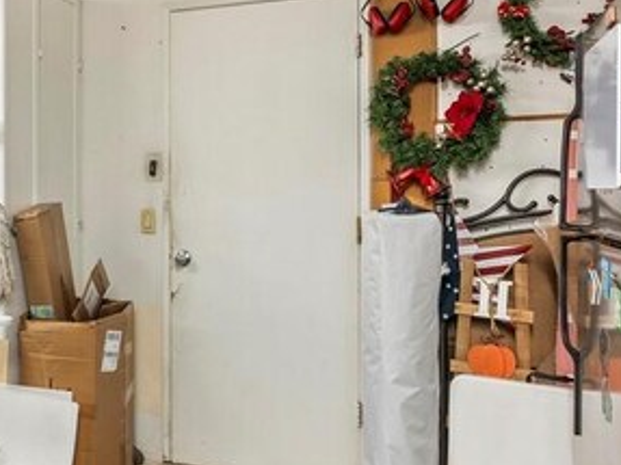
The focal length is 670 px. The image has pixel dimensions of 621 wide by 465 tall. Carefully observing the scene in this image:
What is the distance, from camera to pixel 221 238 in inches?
127

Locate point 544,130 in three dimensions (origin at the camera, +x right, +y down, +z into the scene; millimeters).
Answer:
(890, -409, 2900)

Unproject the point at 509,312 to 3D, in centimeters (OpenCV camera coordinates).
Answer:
(71, 29, 273)

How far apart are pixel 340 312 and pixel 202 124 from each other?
3.61ft

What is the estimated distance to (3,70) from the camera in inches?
105

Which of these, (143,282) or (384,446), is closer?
(384,446)

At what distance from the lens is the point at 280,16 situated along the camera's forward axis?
3.11 metres

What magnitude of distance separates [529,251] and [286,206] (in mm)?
1009

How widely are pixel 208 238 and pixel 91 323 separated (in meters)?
0.76

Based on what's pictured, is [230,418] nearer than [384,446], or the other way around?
[384,446]

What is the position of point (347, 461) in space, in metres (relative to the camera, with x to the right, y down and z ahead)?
(0.14, 1.03, 3.16)

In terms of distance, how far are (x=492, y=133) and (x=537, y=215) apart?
1.22 ft

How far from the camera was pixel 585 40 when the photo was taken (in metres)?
2.19

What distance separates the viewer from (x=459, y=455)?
104 inches

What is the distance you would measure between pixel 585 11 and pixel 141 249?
2157 mm

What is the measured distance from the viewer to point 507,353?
274 cm

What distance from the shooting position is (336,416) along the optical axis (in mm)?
3152

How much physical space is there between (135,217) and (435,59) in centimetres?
158

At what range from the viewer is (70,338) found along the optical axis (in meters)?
2.68

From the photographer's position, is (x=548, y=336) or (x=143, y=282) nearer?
(x=548, y=336)

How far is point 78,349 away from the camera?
2.69 m
